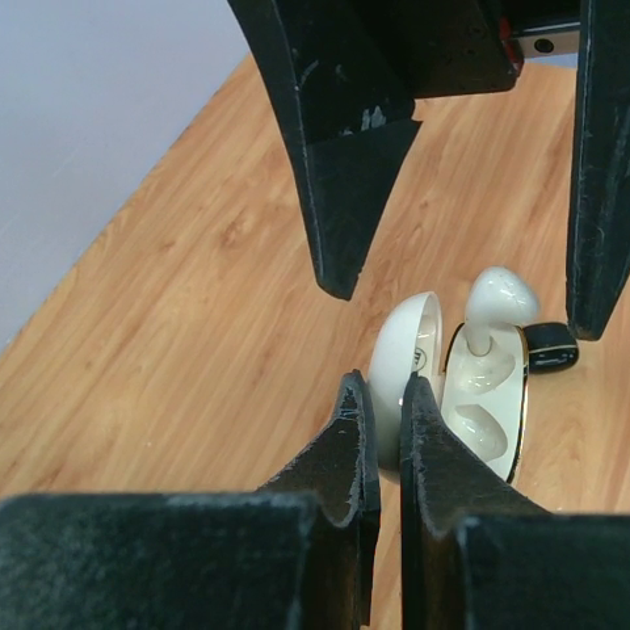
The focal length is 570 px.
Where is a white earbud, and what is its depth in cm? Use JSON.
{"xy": [500, 298], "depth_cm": 14.4}
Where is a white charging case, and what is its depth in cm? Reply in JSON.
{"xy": [478, 383], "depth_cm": 15.0}
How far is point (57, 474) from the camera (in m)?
0.486
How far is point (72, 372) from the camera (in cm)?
53.9
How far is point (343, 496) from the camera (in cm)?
7.4
